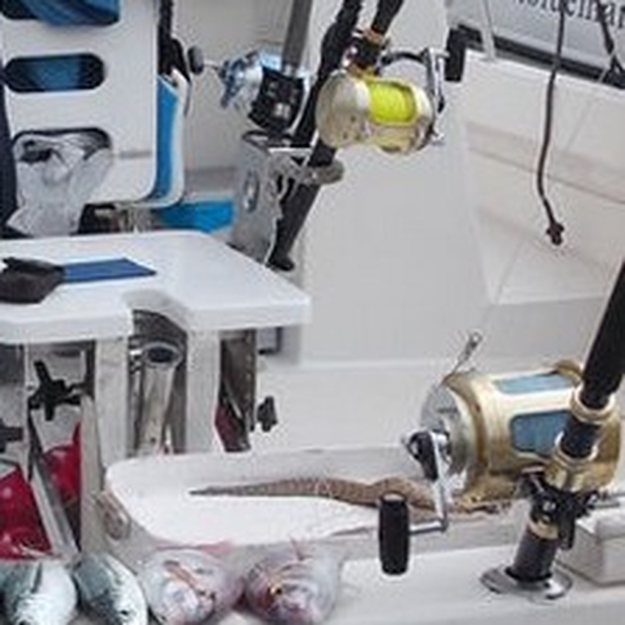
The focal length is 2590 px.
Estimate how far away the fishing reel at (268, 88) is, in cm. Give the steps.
Opposite edges: (220, 91), (308, 91)
Actual size ~ 13.6 cm
Size in the image = 308 - 220 = 88 px
Depth = focal length * actual size / size in the image = 2590 * 13.6 / 88 = 400.3 cm
